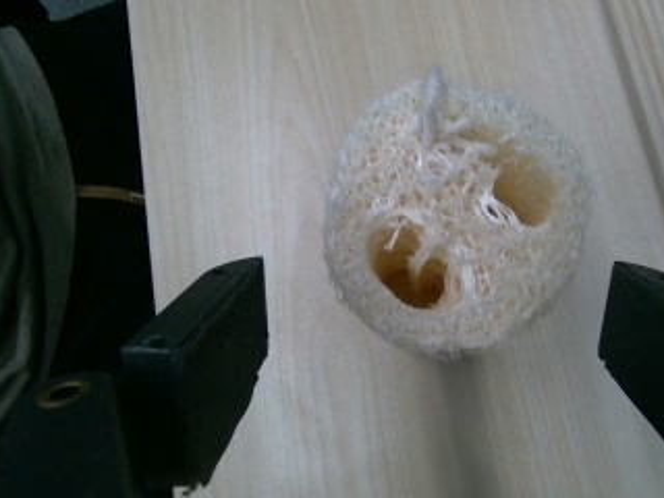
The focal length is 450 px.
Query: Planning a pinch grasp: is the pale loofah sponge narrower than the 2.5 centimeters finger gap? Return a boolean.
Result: false
